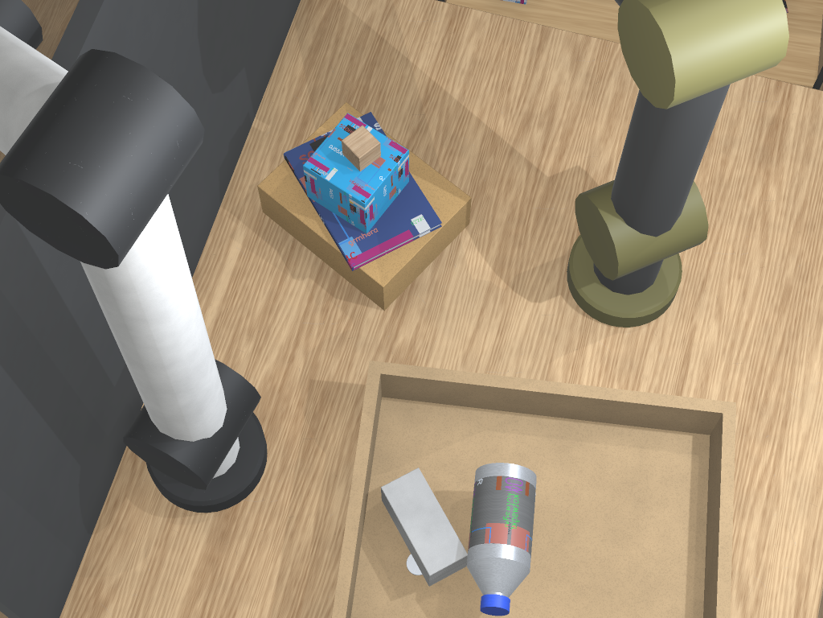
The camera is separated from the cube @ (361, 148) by 4.9 feet.
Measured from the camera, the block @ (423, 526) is 4.8 feet away.
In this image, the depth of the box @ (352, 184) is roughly 5.0 feet.
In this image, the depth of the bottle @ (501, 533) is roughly 4.6 feet.
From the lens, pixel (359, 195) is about 5.0 feet away.
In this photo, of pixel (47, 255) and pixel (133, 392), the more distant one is pixel (133, 392).
